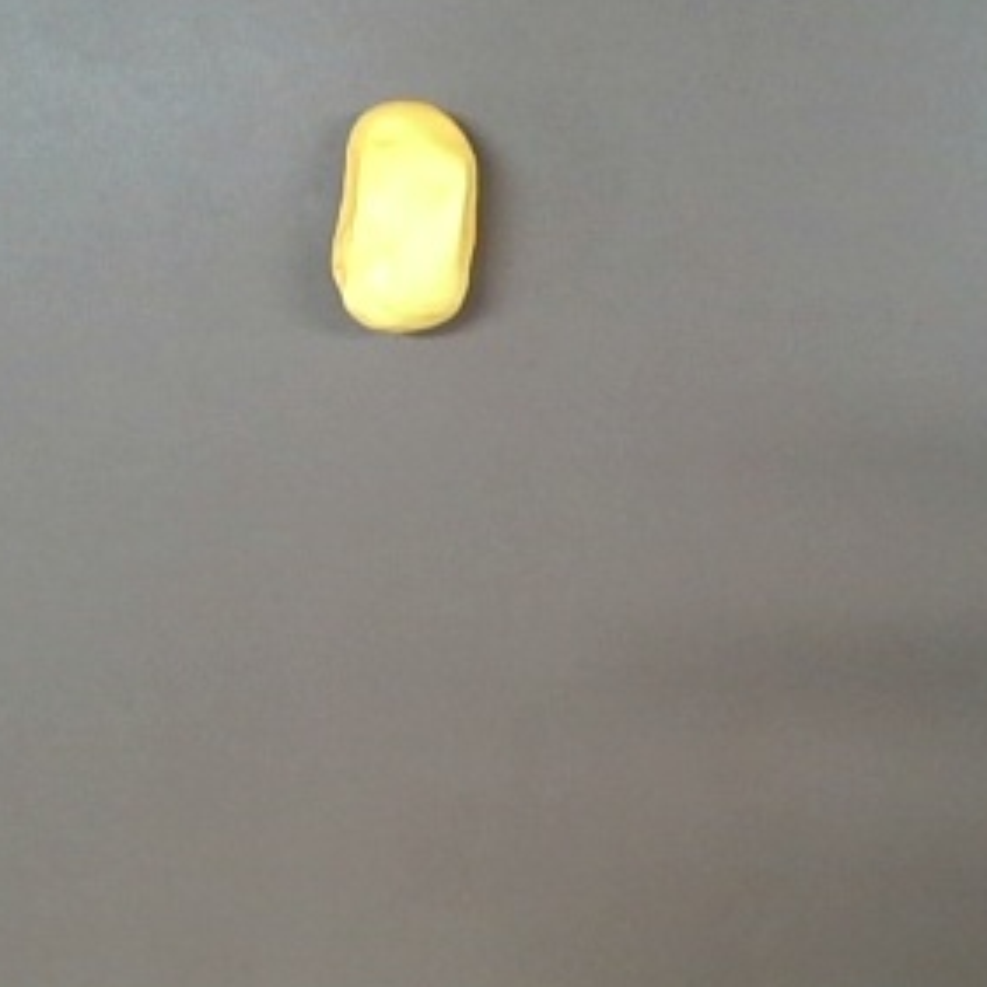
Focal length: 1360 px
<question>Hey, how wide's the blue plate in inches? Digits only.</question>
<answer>not visible</answer>
<question>At which pixel can you see a potato, and how far away, in inches?</question>
<answer>(407, 222), 21.8 inches</answer>
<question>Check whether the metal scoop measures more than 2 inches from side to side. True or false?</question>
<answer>not in this picture</answer>
